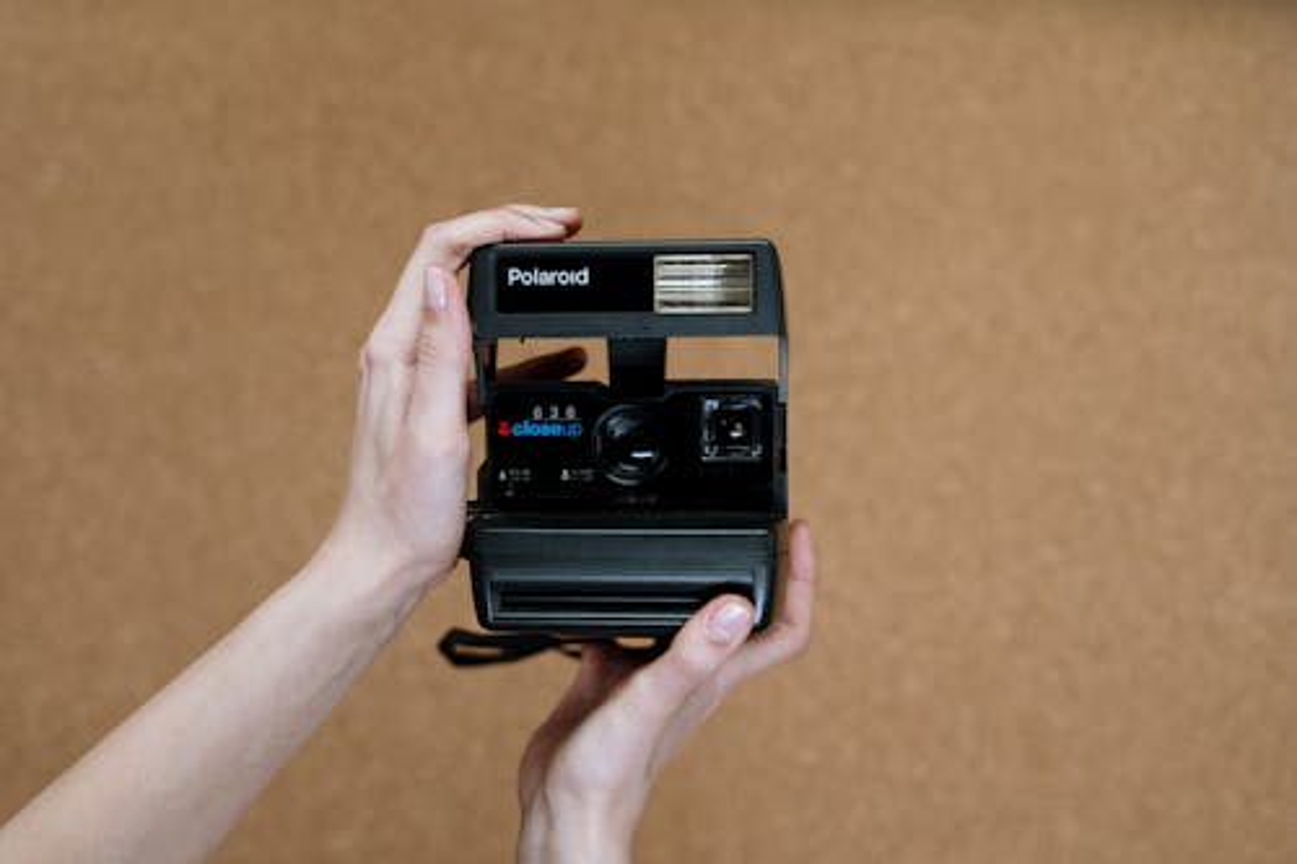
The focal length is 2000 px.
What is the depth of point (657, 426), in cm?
73.8
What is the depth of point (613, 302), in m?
0.725
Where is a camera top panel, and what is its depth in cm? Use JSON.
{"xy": [626, 289], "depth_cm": 72.4}
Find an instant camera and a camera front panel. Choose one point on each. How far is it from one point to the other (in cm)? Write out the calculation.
Instant camera: at (626, 439), depth ≈ 73.8 cm
Camera front panel: at (634, 447), depth ≈ 73.8 cm
Offset across the image ≈ 0.4 cm
Depth offset = 73.8 - 73.8 = 0.0 cm
Total distance = √(offset across the image² + depth offset²) = √(0.4² + 0.0²) = 0.4 cm
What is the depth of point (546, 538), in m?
0.694
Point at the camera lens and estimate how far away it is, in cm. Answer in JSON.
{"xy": [629, 444], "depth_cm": 73.8}
